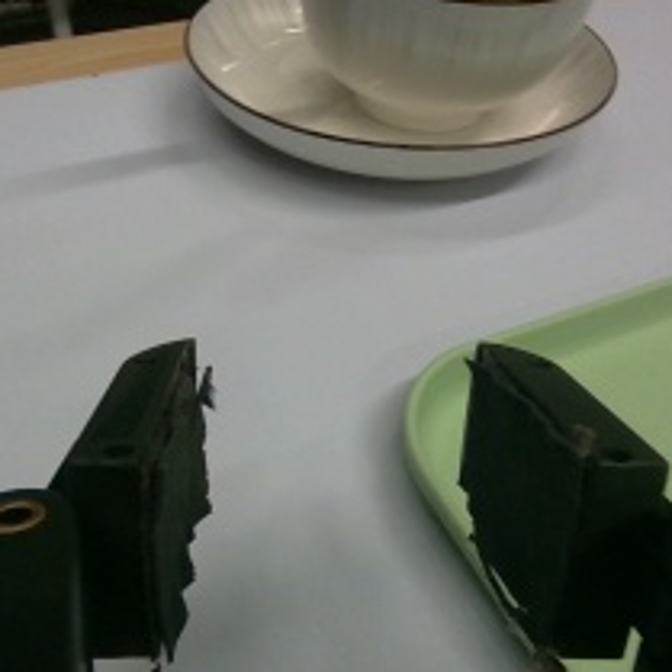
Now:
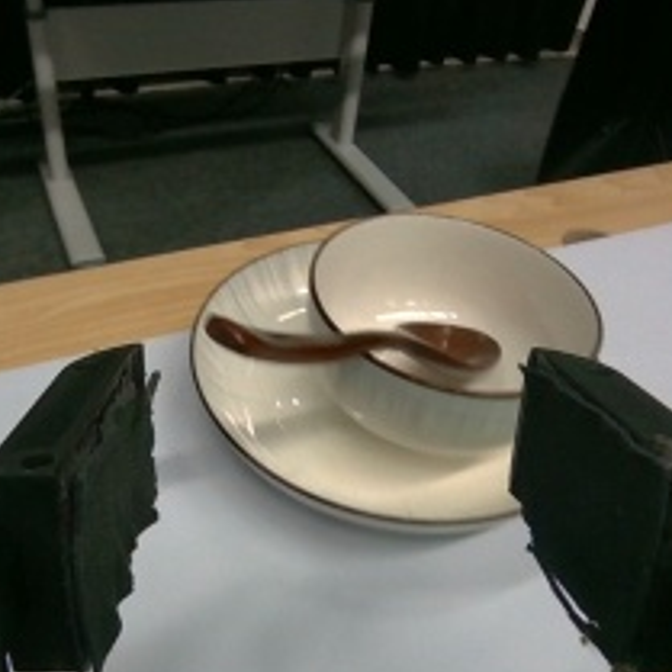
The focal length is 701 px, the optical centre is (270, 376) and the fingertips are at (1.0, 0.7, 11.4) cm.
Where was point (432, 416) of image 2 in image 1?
[424, 37]
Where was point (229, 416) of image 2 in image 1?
[235, 87]
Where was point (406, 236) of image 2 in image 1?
out of view
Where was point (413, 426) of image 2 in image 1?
[403, 59]
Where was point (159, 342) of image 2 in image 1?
[157, 69]
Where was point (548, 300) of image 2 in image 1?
out of view
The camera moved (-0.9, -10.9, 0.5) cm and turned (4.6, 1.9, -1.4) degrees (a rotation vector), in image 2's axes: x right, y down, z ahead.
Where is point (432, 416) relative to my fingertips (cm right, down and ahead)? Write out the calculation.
Same point in image 1: (424, 37)
Lens distortion: small
Without the rotation = (424, 37) rotated by (-4.6, -1.9, 1.4) degrees = (402, 109)
Shift in y = 109 - 416 = -307 px
Pixels from centre = 109 - 376 = -267 px
Depth = (focal length * move down - pixels from centre * move ahead) / shift = (701 * (-10.9) - (-267) * 0.5) / (-307) = (-7640.9 - (-133.5)) / (-307) = -7507.4 / (-307) = 24.5 cm
Right of the camera = (x - centre x) * depth / focal length = (432 - 270) * 24.5 / 701 = 5.7 cm
Down from the camera = (y - centre y) * depth / focal length = (416 - 376) * 24.5 / 701 = 1.4 cm
From the fingertips = (right, down, depth) - fingertips = (5.7, 1.4, 24.5) - (1.0, 0.7, 11.4) = (4.7, 0.7, 13.1) cm
Between the fingers? no
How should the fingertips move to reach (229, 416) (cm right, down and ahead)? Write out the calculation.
Same point in image 1: (235, 87)
Lens distortion: small
Without the rotation = (235, 87) rotated by (-4.6, -1.9, 1.4) degrees = (219, 149)
Shift in y = 149 - 416 = -267 px
Pixels from centre = 149 - 376 = -227 px
Depth = (focal length * move down - pixels from centre * move ahead) / shift = (701 * (-10.9) - (-227) * 0.5) / (-267) = (-7640.9 - (-113.5)) / (-267) = -7527.4 / (-267) = 28.2 cm
Right of the camera = (x - centre x) * depth / focal length = (229 - 270) * 28.2 / 701 = -1.6 cm
Down from the camera = (y - centre y) * depth / focal length = (416 - 376) * 28.2 / 701 = 1.6 cm
From the fingertips = (right, down, depth) - fingertips = (-1.6, 1.6, 28.2) - (1.0, 0.7, 11.4) = (-2.6, 0.9, 16.8) cm
Between the fingers? no
